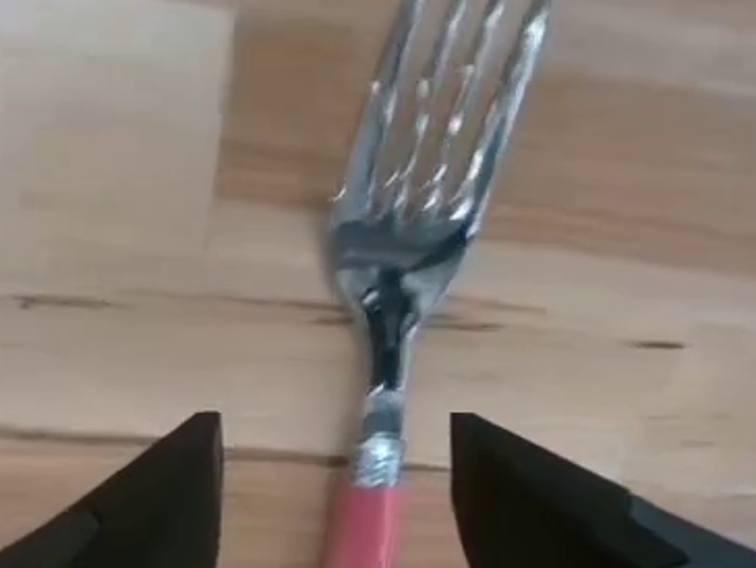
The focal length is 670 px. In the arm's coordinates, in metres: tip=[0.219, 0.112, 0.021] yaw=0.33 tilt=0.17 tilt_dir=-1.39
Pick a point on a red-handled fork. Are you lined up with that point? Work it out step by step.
Red-handled fork: pixel (390, 365)
Spot straight below the gripper: (336, 337)
Error right in the image: about 0.012 m
Error up in the image: about -0.006 m
Image right, in the arm's axes = (cos(yaw), sin(yaw)) = (cos(0.33), sin(0.33)) = (0.946, 0.324)
Image up, in the arm's axes = (-sin(yaw), cos(yaw)) = (-0.324, 0.946)
Move = error right * image right + error up * image up = 0.012 * (0.946, 0.324) + (-0.006) * (-0.324, 0.946) = (0.013, -0.002) m
Target = tip + move = (0.219, 0.112) + (0.013, -0.002) = (0.232, 0.110) m
Length of the move = sqrt(0.013^2 + (-0.002)^2) = 0.013 m
Lined up (within 0.02 m)? 0.013 < 0.02, so yes
